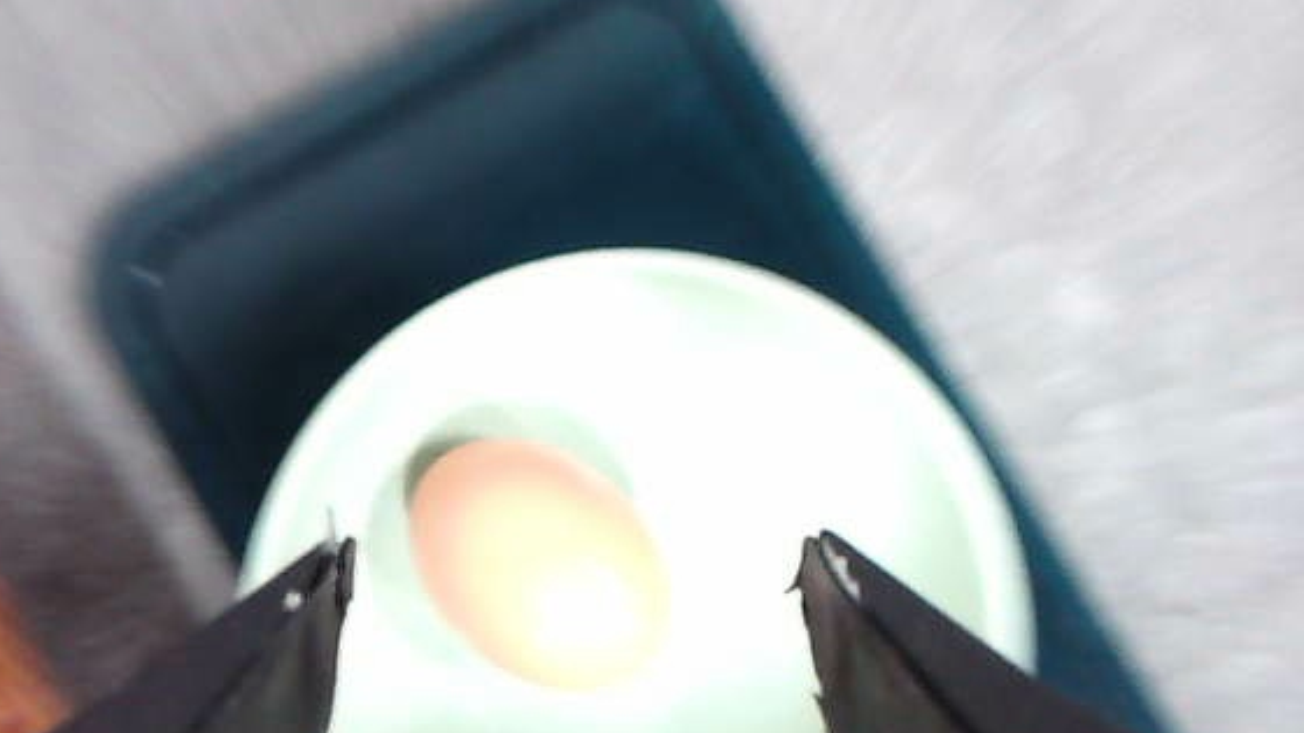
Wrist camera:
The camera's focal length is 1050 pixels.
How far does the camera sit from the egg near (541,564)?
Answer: About 23.7 cm.
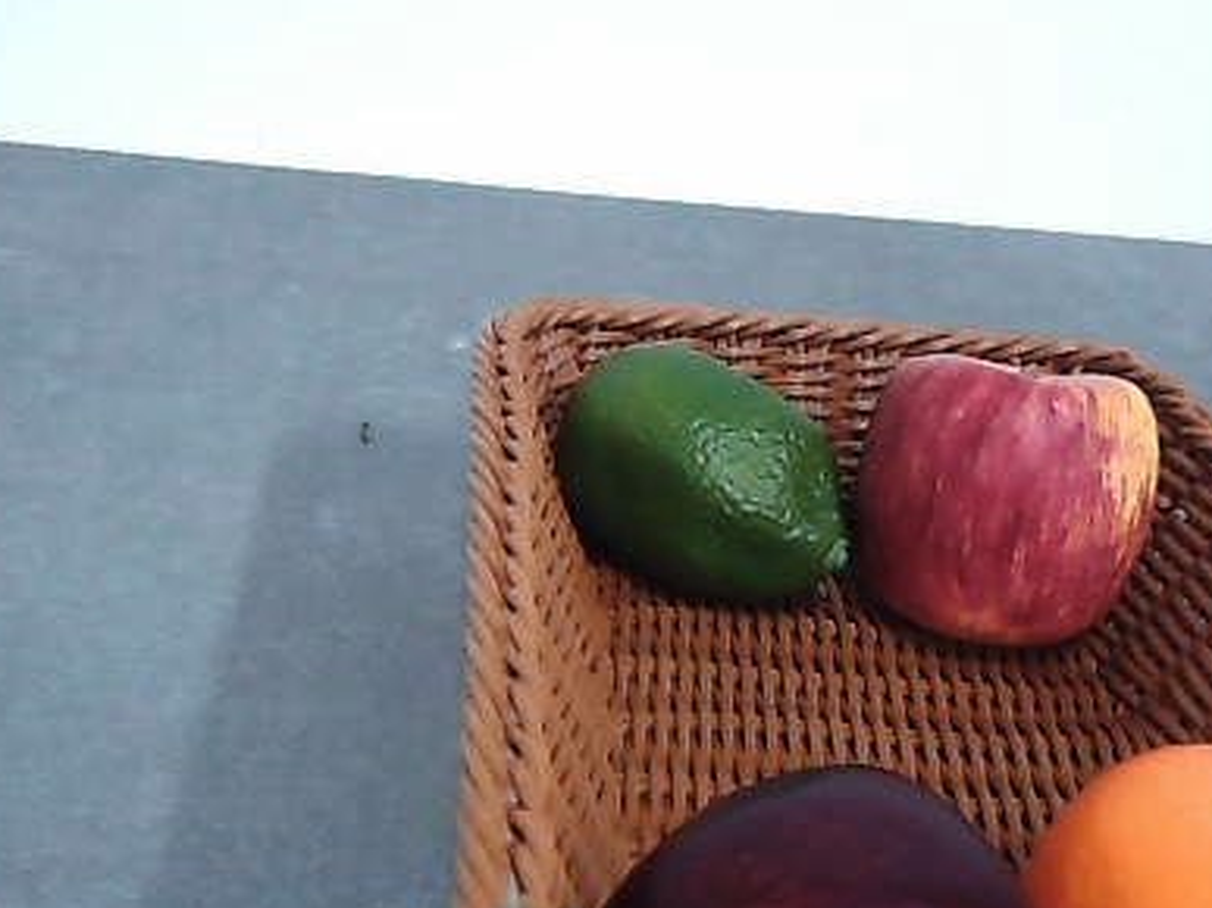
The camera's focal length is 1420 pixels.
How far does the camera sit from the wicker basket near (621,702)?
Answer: About 33.2 cm.
